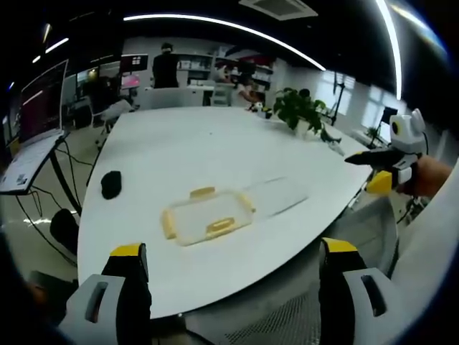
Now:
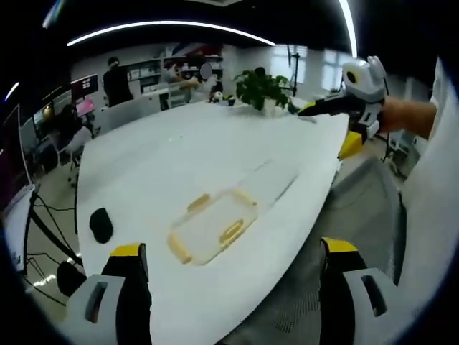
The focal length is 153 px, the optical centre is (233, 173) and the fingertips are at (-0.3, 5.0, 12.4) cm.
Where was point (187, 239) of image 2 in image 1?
[179, 219]
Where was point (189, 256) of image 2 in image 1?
[174, 233]
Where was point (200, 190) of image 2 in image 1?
[207, 183]
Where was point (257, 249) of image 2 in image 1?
[239, 251]
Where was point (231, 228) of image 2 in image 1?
[220, 222]
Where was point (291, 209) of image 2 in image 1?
[287, 226]
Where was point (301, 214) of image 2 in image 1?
[295, 234]
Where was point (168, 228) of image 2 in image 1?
[167, 206]
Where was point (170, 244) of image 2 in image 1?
[162, 219]
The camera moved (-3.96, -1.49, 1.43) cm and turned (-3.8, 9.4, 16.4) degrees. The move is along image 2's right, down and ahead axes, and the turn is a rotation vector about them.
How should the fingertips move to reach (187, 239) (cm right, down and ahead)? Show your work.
Same point in image 1: (179, 219)
Lens distortion: too large to triangulate
Depth by eye ~ 26.8 cm
Right of the camera ~ -9.0 cm
Down from the camera ~ 12.9 cm
Offset = (right, down, depth) - fingertips = (-9.0, 12.9, 26.8) - (-0.3, 5.0, 12.4) = (-8.7, 7.9, 14.4) cm
Between the fingers? no
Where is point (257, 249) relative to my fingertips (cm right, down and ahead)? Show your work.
Same point in image 1: (239, 251)
Lens distortion: small
Corrected for the turn = (239, 251) rotated by (3.8, -9.4, -16.4) degrees = (234, 237)
Parallax in x = 234 - 257 = -23 px
Pixels from centre = 234 - 233 = 1 px
Depth = (focal length * move right - pixels from centre * move ahead) / parallax = (153 * (-3.96) - 1 * 1.43) / (-23) = (-605.88 - 1.43) / (-23) = -607.31 / (-23) = 26.4 cm
Right of the camera ~ 4.7 cm
Down from the camera ~ 14.7 cm
Offset = (right, down, depth) - fingertips = (4.7, 14.7, 26.4) - (-0.3, 5.0, 12.4) = (5.0, 9.7, 14.0) cm
Between the fingers? no
